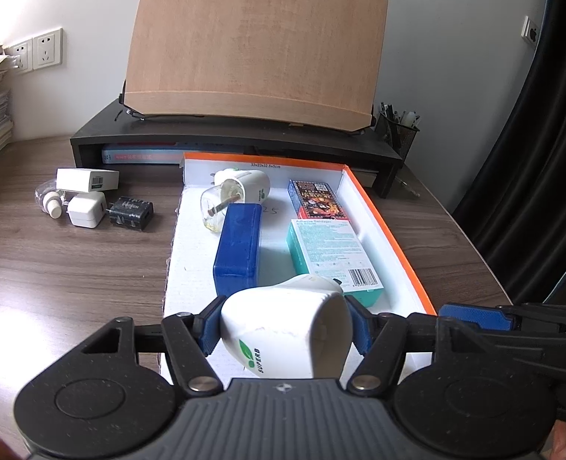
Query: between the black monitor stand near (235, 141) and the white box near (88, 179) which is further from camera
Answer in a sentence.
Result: Checking the black monitor stand near (235, 141) against the white box near (88, 179), the farther from the camera turns out to be the black monitor stand.
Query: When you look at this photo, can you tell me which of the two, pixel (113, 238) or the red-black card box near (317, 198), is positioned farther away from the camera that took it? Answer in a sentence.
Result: Out of pixel (113, 238) and the red-black card box near (317, 198), the one further from the camera is the red-black card box near (317, 198).
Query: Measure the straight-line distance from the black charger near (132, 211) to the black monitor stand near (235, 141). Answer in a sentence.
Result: From the black charger near (132, 211) to the black monitor stand near (235, 141) it is 15 centimetres.
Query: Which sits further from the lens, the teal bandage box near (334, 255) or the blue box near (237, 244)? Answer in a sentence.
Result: As for the blue box near (237, 244) and the teal bandage box near (334, 255), the farther away is the teal bandage box.
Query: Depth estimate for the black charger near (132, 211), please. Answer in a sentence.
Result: The black charger near (132, 211) appears at a camera distance of 28 centimetres.
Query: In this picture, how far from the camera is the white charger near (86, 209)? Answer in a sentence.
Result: In this image, the depth of the white charger near (86, 209) is roughly 26 centimetres.
